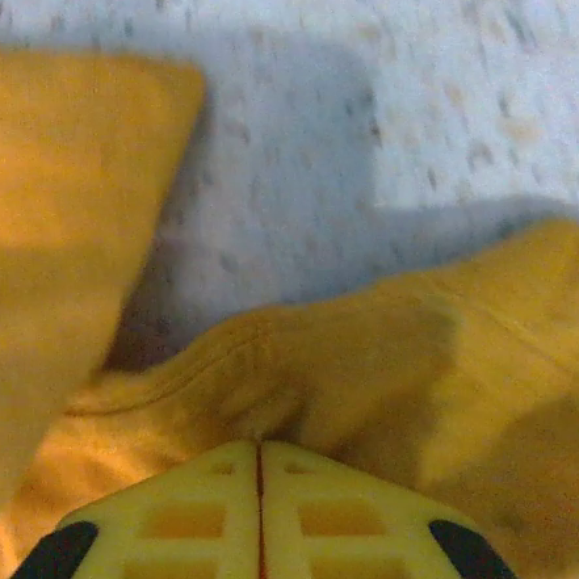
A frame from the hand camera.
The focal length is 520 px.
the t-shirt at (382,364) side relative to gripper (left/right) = Right.
